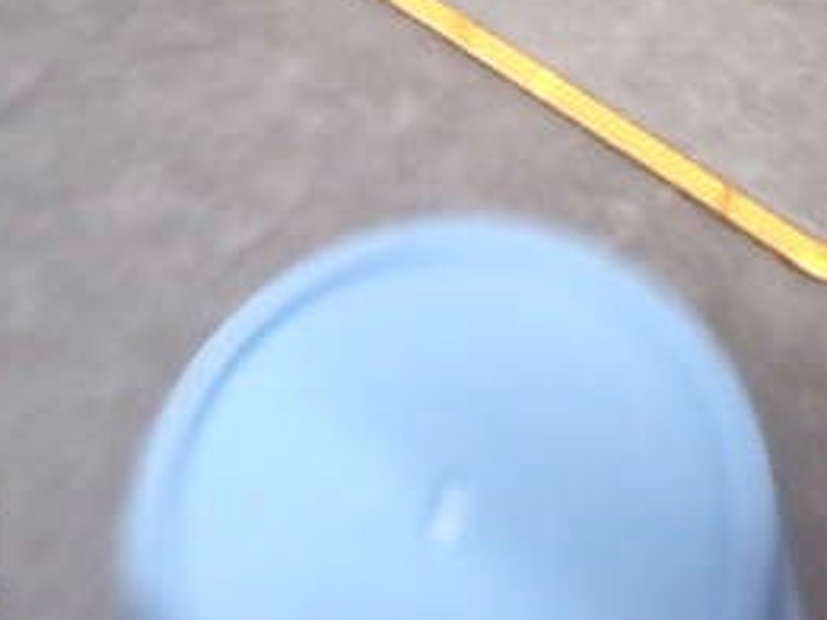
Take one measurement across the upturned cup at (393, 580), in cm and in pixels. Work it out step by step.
Physical size: about 5.8 cm
Endpoints: (119, 580), (790, 580)
Size in pixels = 790 - 119 = 671 px
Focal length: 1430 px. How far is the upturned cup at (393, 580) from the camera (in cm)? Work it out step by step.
Distance = focal length * physical size / size in pixels = 1430 * 5.8 / 671 = 12.4 cm
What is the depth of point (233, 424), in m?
0.131
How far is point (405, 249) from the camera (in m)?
0.139
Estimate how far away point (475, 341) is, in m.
0.133
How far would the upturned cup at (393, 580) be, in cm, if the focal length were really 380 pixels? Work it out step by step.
Distance = focal length * physical size / size in pixels = 380 * 5.8 / 671 = 3.3 cm
